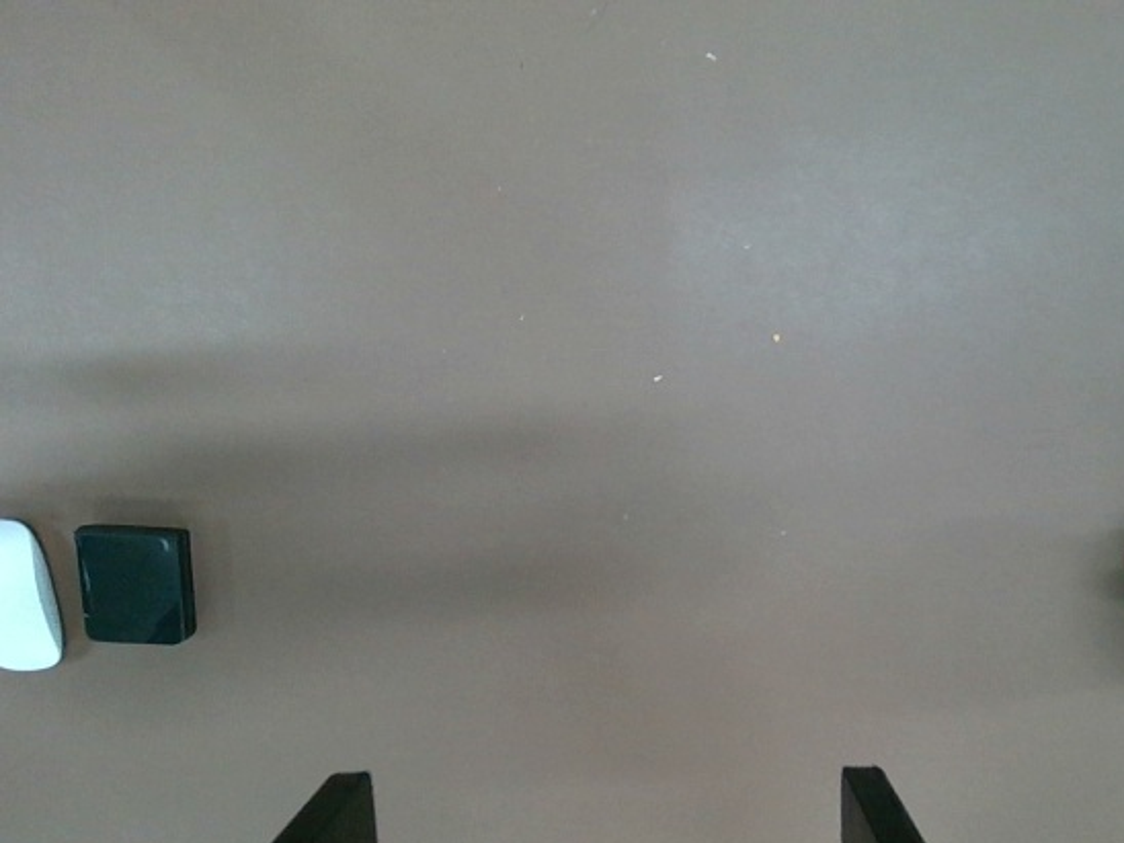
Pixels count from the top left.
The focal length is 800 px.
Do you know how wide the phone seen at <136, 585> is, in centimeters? 7.8 cm
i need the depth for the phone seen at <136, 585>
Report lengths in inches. 21.9 in
